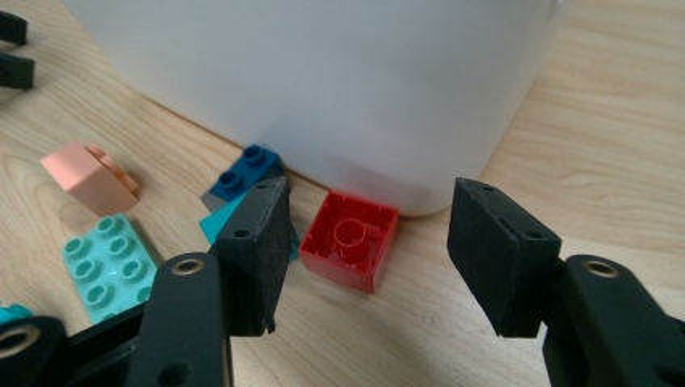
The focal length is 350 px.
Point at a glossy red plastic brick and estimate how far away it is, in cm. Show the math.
Location: (346, 245)
Endpoints: (310, 226), (388, 252)
Apparent size = sqrt((388 - 310)^2 + (252 - 226)^2) = 82 px
Actual size: about 3.3 cm
Distance from the camera = focal length * actual size / apparent size = 350 * 3.3 / 82 = 14.1 cm
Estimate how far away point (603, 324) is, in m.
0.055
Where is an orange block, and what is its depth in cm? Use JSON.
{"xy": [89, 176], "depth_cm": 16.5}
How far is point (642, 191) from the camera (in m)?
0.163
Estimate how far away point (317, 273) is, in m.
0.151
